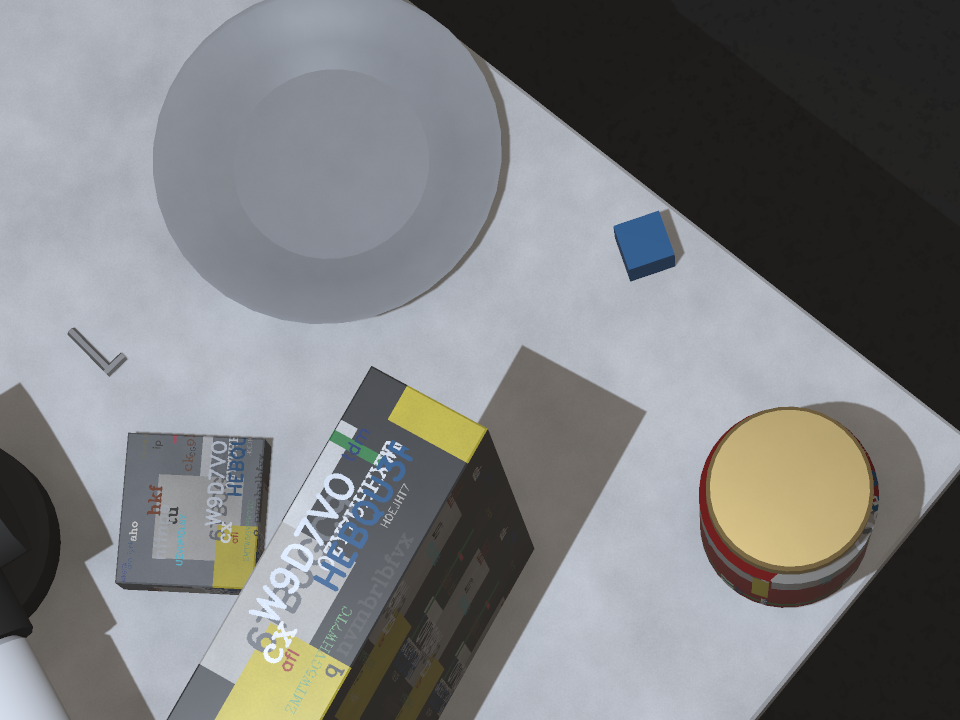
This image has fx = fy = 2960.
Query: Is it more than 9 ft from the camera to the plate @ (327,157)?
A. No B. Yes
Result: A
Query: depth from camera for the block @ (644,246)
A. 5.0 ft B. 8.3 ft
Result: A
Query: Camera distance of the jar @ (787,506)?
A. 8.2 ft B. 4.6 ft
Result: B
